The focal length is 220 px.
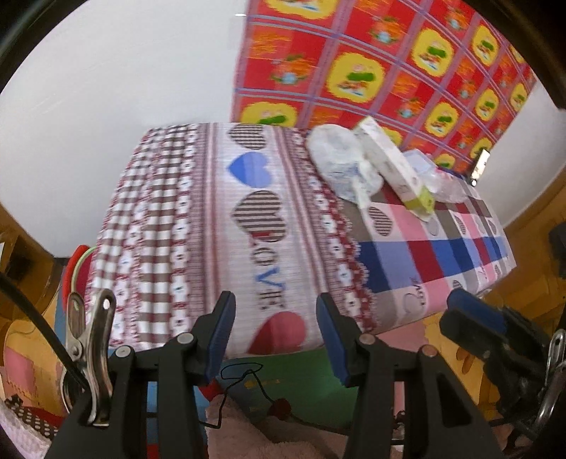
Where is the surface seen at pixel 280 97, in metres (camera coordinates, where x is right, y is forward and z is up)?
(0.012, 0.342, 0.270)

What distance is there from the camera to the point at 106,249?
0.218 meters

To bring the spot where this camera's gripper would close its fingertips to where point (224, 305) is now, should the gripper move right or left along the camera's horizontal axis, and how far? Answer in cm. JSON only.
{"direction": "left", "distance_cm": 2.3}

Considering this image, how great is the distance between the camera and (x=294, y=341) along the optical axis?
216mm

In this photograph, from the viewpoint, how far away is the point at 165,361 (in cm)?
5.8

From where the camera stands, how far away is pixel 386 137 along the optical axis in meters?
0.320

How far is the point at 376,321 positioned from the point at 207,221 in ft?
0.820

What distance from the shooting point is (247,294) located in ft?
0.759

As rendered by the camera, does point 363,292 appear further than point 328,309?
Yes

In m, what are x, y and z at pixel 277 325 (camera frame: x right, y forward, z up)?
(0.003, 0.220, -0.090)

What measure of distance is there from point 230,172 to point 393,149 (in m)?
0.287

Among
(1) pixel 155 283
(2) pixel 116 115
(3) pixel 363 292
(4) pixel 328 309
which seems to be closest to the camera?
(4) pixel 328 309

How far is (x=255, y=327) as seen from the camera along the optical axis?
21.4 centimetres

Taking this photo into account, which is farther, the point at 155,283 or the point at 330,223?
the point at 330,223

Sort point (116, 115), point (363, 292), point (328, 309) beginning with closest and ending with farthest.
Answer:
point (328, 309) → point (363, 292) → point (116, 115)

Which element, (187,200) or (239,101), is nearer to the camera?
(187,200)

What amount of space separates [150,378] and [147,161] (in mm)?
341

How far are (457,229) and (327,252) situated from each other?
14.71 inches

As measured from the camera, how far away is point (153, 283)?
8.43 inches

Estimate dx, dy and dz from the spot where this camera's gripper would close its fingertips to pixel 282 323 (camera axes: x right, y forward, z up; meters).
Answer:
(0.009, 0.091, -0.054)

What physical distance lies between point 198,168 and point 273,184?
119 mm

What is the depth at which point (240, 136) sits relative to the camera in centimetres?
35.9

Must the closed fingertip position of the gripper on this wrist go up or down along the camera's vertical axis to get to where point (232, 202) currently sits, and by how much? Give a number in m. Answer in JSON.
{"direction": "up", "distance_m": 0.088}

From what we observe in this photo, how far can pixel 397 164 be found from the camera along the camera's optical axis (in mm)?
317

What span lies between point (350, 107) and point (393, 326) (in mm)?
415

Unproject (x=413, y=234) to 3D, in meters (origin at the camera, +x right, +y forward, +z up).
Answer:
(0.250, 0.331, 0.013)

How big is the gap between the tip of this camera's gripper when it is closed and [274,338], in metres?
0.106
